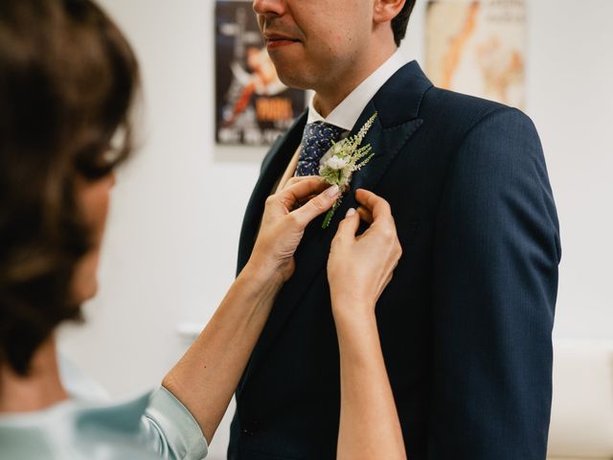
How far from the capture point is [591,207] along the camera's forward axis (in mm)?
2820

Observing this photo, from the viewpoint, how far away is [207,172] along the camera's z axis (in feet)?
9.33

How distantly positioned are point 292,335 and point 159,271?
1.86 m

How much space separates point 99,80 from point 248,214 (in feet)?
2.71

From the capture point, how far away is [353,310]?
967 millimetres

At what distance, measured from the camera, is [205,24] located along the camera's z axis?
9.20 ft

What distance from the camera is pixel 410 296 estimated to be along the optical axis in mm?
1060

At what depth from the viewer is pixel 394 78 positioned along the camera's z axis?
1.19 m

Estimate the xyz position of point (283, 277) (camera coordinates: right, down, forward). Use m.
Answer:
(-0.04, 0.09, 1.20)

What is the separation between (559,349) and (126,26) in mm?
2222

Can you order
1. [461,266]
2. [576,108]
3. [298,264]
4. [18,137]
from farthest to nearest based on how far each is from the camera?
[576,108] → [298,264] → [461,266] → [18,137]

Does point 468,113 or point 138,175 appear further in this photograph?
point 138,175

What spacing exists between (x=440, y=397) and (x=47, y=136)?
0.69 m

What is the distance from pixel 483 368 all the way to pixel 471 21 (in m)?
2.15

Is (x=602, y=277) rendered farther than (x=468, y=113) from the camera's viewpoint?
Yes

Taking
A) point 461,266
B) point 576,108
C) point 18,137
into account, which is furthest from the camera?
point 576,108

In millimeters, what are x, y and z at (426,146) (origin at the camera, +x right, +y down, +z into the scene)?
(195, -136, 1076)

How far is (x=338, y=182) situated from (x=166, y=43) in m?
1.94

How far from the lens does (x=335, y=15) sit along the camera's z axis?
119 cm

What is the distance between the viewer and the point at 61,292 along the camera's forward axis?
609 mm

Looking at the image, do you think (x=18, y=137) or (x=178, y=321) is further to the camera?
(x=178, y=321)

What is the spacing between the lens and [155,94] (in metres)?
2.84

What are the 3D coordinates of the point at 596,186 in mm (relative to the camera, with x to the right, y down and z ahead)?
(1231, -185, 2818)
